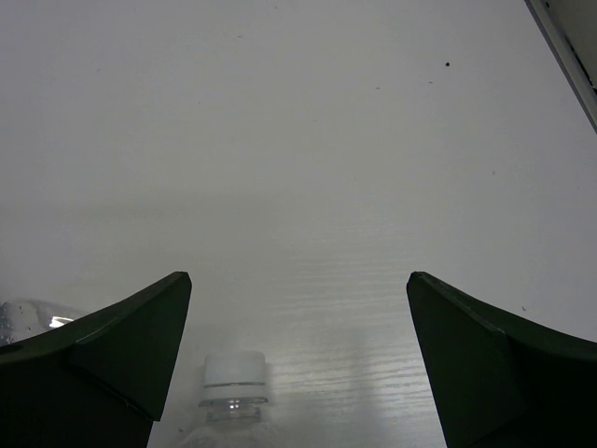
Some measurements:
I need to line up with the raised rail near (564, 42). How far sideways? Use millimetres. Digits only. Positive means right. 253
